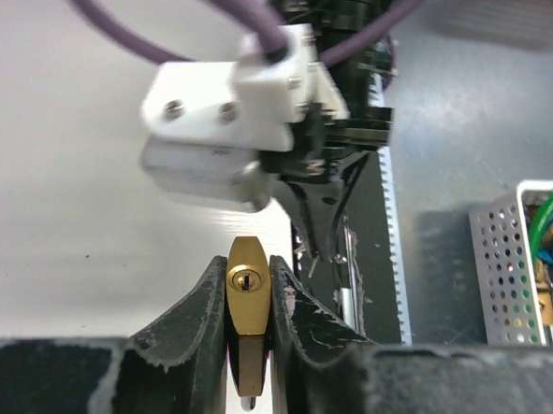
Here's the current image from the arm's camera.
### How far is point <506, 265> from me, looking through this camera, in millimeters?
~449 millimeters

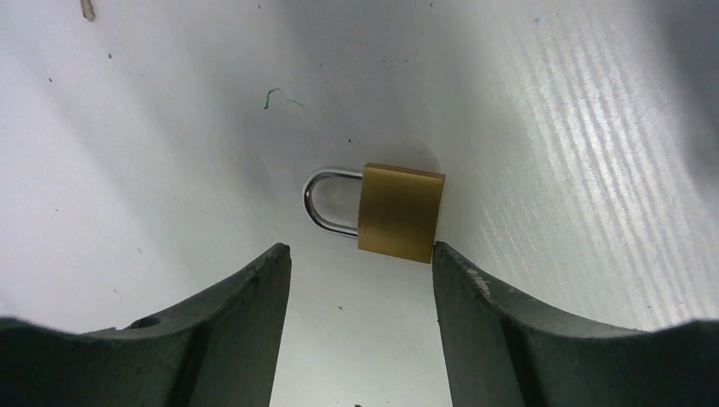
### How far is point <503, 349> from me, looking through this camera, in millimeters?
~73 millimeters

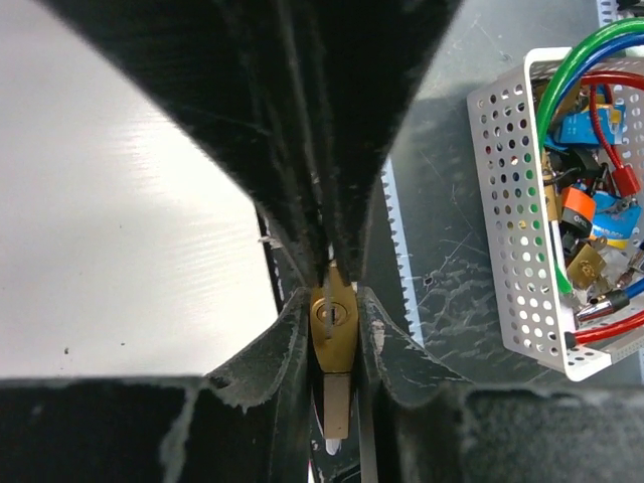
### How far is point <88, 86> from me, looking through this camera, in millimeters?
~302 millimeters

